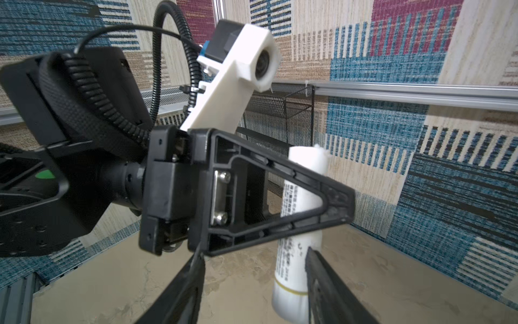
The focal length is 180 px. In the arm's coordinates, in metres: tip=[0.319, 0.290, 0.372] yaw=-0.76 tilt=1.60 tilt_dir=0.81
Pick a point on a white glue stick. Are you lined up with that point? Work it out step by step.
White glue stick: at (298, 255)
Where the gripper would land, going straight down: (254, 263)
Gap right in the picture ≈ 0.024 m
Gap up in the picture ≈ 0.004 m
Picture right, in the arm's axes = (cos(yaw), sin(yaw)) = (cos(-0.76), sin(-0.76)) = (0.725, -0.689)
Picture up, in the arm's axes = (-sin(yaw), cos(yaw)) = (0.689, 0.725)
Move = gap right × picture right + gap up × picture up = 0.024 × (0.725, -0.689) + 0.004 × (0.689, 0.725) = (0.020, -0.014) m
New position = tip + move = (0.319, 0.290) + (0.020, -0.014) = (0.339, 0.276) m
Distance to move = √(0.020² + (-0.014)²) = 0.024 m
Lined up (within 0.02 m)? 0.024 ≥ 0.02, so no
